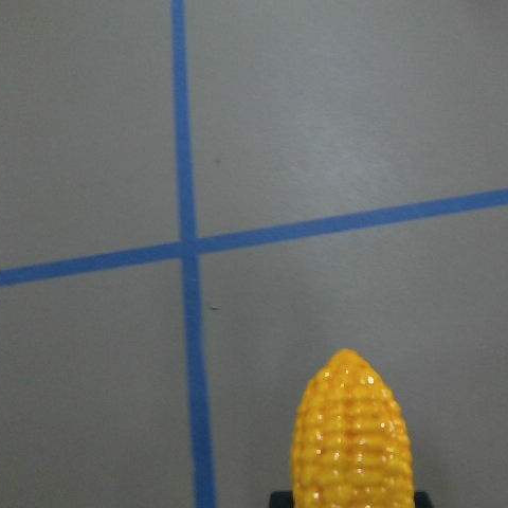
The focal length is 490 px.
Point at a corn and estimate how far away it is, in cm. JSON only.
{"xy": [351, 455], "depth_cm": 15.0}
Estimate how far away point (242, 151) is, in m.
0.295
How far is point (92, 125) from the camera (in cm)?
31.0
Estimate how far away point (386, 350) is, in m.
0.237
